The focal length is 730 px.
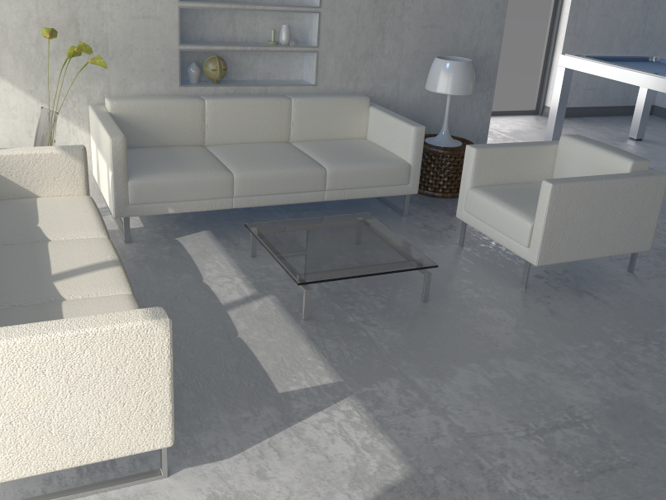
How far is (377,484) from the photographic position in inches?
91.9

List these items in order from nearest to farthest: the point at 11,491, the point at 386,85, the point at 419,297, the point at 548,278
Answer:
the point at 11,491
the point at 419,297
the point at 548,278
the point at 386,85

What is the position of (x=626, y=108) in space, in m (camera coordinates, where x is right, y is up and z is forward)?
(3.41, 1.64, 8.46)

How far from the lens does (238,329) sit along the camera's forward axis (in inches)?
126

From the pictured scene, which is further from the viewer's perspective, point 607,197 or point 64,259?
point 607,197

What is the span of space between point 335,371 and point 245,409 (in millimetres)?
439

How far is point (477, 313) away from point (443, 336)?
0.32 metres

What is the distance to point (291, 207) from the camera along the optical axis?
15.5 feet

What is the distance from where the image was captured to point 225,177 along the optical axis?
4.08 m

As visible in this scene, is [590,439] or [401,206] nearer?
[590,439]

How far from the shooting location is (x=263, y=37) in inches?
195

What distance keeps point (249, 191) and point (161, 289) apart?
2.97ft

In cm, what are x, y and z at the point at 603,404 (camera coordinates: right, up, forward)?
(106, -61, 285)

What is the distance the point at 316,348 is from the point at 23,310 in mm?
1176

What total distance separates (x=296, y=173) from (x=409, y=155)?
0.77 metres

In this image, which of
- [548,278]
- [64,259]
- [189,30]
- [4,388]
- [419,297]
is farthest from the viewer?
[189,30]

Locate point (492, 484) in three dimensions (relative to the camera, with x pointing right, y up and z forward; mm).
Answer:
(518, -764, 2370)

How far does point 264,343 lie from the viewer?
3115mm

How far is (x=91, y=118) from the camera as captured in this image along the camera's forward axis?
14.3ft

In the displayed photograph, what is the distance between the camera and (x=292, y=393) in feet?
9.12

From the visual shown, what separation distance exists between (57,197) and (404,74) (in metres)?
2.71

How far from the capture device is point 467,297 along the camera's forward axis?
3660 millimetres

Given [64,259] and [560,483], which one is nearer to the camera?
[560,483]
